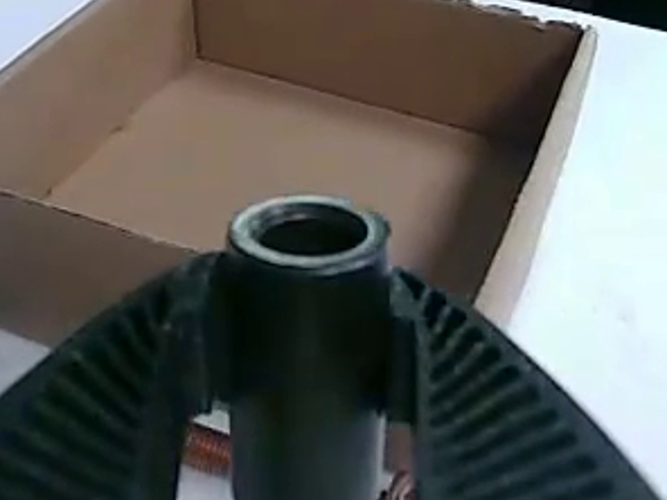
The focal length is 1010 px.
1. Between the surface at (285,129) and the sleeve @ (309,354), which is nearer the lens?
sleeve @ (309,354)
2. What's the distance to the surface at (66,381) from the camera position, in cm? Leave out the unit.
10.6
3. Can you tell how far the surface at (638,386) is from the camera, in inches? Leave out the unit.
11.1
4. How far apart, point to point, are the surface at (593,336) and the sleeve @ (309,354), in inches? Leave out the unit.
7.6
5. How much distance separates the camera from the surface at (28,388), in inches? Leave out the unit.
4.1
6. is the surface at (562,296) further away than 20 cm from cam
yep
